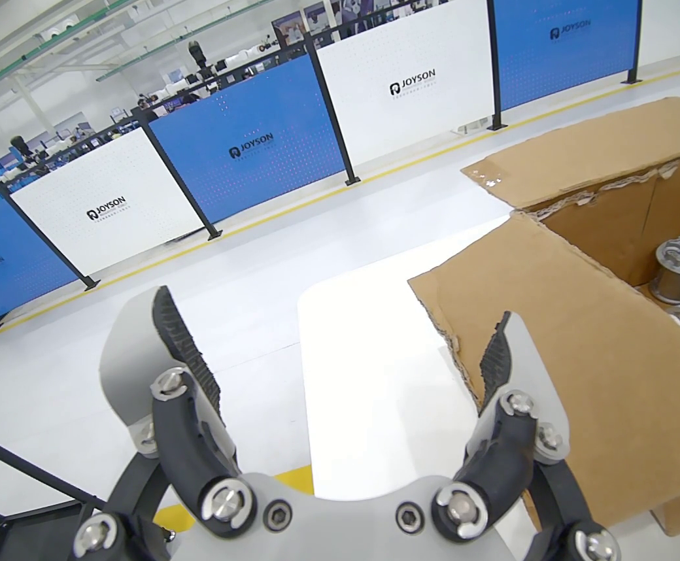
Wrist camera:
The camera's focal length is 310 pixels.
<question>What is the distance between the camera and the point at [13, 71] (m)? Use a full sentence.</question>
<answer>Relative to the camera, the point at [13, 71] sits at a depth of 5.73 m.</answer>
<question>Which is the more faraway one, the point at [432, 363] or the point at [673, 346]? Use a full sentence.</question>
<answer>Of the point at [432, 363] and the point at [673, 346], the camera is farther from the point at [432, 363].</answer>
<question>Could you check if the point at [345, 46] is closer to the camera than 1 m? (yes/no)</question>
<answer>no</answer>
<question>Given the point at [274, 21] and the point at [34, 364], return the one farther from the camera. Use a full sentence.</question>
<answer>Comparing the point at [274, 21] with the point at [34, 364], the object at greater depth is the point at [274, 21].</answer>
